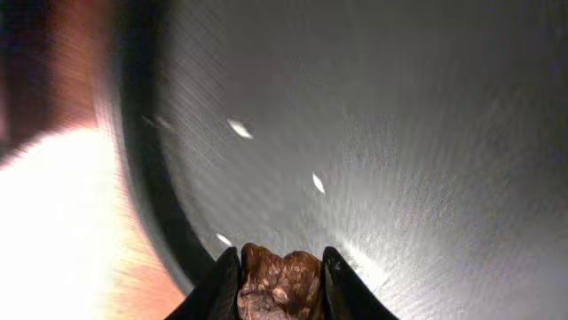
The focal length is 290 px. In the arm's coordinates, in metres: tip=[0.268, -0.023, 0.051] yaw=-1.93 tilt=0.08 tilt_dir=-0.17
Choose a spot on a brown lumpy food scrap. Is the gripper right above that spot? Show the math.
Brown lumpy food scrap: at (282, 287)
Where the gripper would land: (281, 262)
Gap right in the picture ≈ 0.001 m
Gap up in the picture ≈ 0.004 m
Picture right, in the arm's axes = (cos(yaw), sin(yaw)) = (cos(-1.93), sin(-1.93)) = (-0.352, -0.936)
Picture up, in the arm's axes = (-sin(yaw), cos(yaw)) = (0.936, -0.352)
Move = gap right × picture right + gap up × picture up = 0.001 × (-0.352, -0.936) + 0.004 × (0.936, -0.352) = (0.003, -0.002) m
Goal = tip + move = (0.268, -0.023) + (0.003, -0.002) = (0.271, -0.025) m
Distance to move = √(0.003² + (-0.002)²) = 0.004 m
Lined up (within 0.02 m)? 0.004 < 0.02, so yes
